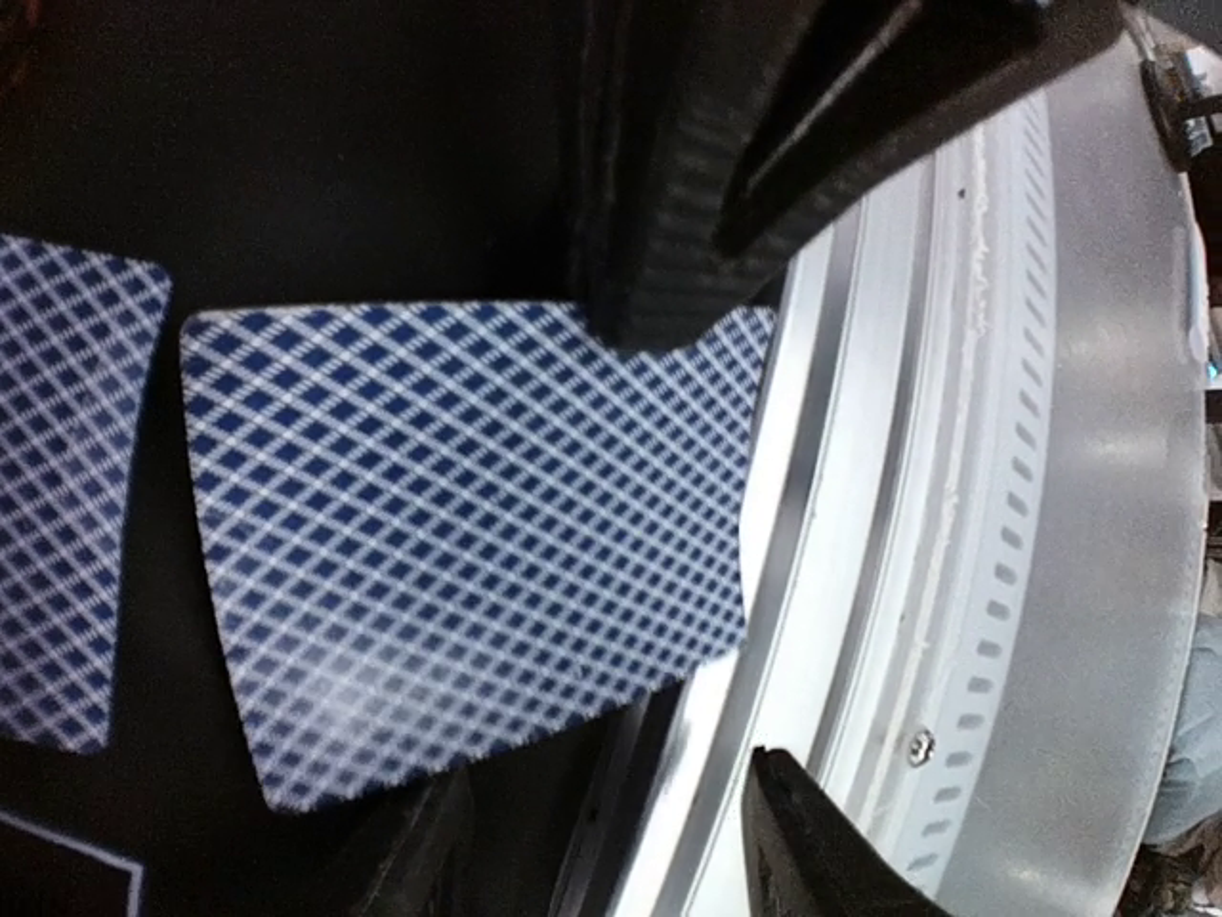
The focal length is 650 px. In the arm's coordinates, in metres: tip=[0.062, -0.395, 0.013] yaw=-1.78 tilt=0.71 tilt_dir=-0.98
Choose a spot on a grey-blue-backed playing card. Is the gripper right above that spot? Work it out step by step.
Grey-blue-backed playing card: pixel (468, 511)
Spot straight below the gripper: (592, 768)
Gap right in the image ~ -0.022 m
Gap up in the image ~ 0.043 m
Image right, in the arm's axes = (cos(yaw), sin(yaw)) = (cos(-1.78), sin(-1.78)) = (-0.208, -0.978)
Image up, in the arm's axes = (-sin(yaw), cos(yaw)) = (0.978, -0.208)
Move = gap right * image right + gap up * image up = -0.022 * (-0.208, -0.978) + 0.043 * (0.978, -0.208) = (0.047, 0.013) m
New position = tip + move = (0.062, -0.395) + (0.047, 0.013) = (0.109, -0.382) m
Length of the move = sqrt(0.047**2 + 0.013**2) = 0.049 m
Lined up (within 0.02 m)? 0.049 >= 0.02, so no
